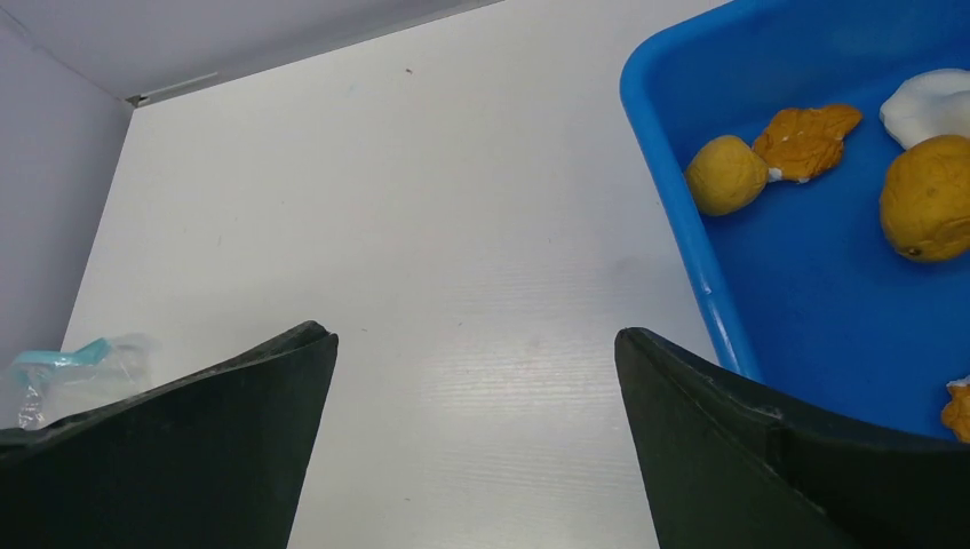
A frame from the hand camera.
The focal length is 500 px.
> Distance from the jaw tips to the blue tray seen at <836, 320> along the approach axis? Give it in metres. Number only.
0.123
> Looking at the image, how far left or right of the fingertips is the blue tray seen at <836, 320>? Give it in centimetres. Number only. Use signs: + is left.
-26.5
